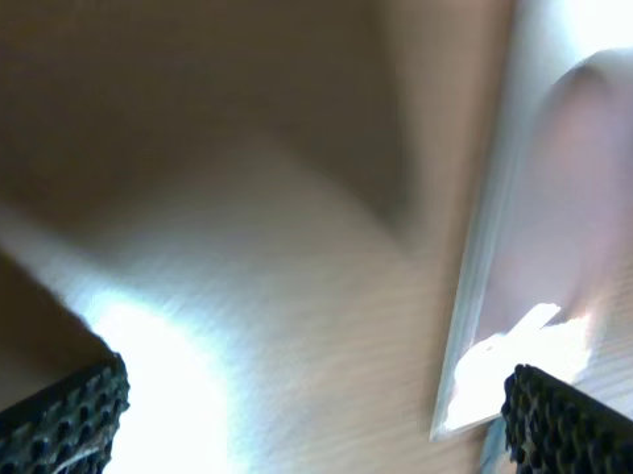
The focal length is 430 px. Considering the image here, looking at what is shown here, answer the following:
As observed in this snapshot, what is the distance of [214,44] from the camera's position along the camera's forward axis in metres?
0.084

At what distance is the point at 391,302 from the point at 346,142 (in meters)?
0.053

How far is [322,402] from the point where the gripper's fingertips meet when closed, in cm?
4.1

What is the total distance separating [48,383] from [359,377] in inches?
3.39

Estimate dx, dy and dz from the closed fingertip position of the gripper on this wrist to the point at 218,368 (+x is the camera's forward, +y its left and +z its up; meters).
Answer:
(0.013, 0.024, 0.001)

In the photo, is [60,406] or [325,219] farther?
[325,219]

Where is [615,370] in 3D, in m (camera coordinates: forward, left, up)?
(0.251, -0.176, -0.079)

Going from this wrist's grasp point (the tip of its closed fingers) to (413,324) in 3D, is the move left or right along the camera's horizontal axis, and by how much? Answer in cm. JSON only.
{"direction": "right", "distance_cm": 3.3}

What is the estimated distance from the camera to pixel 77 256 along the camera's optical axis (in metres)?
0.083

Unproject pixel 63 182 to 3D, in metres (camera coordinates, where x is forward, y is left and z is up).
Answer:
(0.079, 0.047, 0.010)

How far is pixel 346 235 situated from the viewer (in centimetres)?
11.6

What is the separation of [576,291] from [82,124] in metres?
0.205

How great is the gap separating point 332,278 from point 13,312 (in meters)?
0.073

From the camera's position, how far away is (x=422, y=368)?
0.153m

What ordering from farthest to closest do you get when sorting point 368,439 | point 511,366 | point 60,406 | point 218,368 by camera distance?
point 511,366, point 368,439, point 218,368, point 60,406

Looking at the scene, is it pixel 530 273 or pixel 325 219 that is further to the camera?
pixel 530 273

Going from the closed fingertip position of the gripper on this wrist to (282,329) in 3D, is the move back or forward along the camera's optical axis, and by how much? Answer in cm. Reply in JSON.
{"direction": "forward", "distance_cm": 2.0}

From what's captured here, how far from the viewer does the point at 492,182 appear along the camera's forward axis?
0.139 metres

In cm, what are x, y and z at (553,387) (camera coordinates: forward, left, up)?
(8.4, -4.7, -3.0)

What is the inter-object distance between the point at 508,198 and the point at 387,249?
0.170 ft

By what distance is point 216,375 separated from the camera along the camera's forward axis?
10.9 cm

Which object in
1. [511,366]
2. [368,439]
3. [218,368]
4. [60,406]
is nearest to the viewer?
[60,406]

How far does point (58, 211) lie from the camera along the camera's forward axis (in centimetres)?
8.0

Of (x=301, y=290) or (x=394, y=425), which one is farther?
(x=394, y=425)

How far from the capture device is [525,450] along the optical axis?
9.3 cm

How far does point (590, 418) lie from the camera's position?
7.2 centimetres

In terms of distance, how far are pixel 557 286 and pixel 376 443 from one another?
0.334 ft
